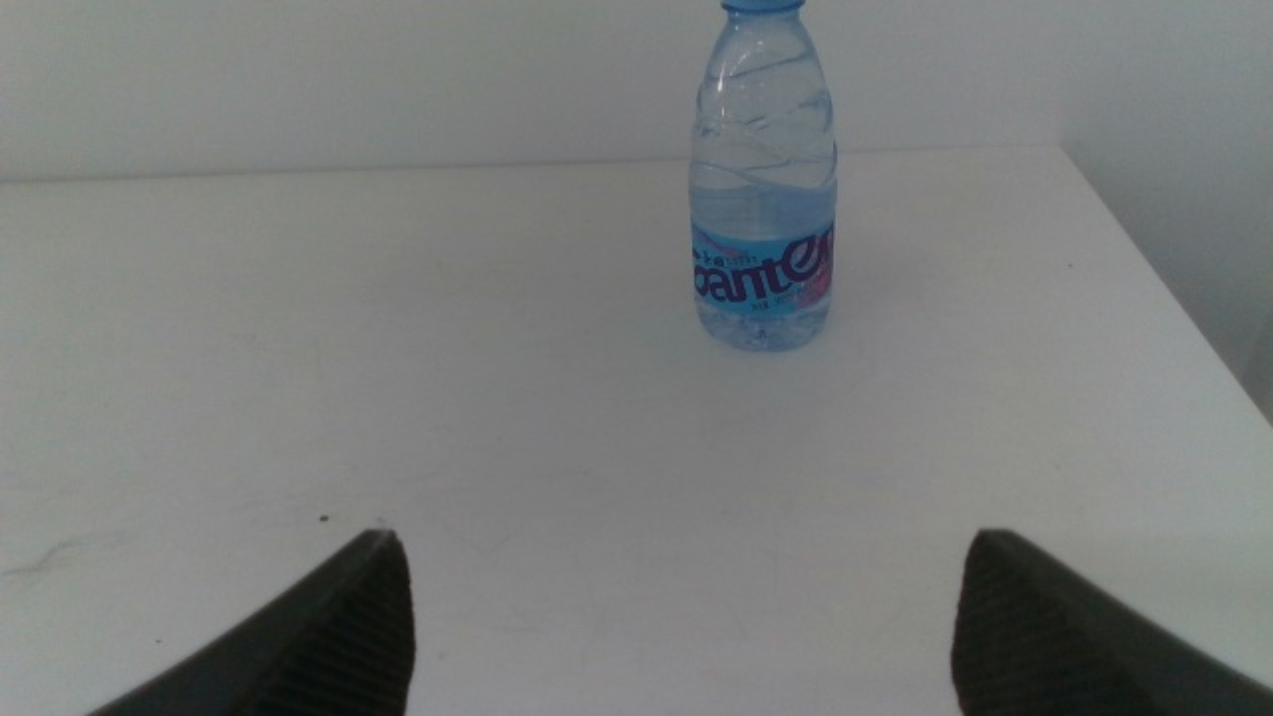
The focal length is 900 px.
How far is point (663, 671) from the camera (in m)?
0.28
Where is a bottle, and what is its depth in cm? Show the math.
Location: (762, 166)
Edges: (691, 175), (834, 175)
Span in the image = 834 - 691 = 143 px
True span: about 5.9 cm
Distance from the camera = focal length * true span / span in the image = 900 * 5.9 / 143 = 37.1 cm
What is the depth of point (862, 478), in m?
0.35
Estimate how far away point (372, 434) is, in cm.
39.1
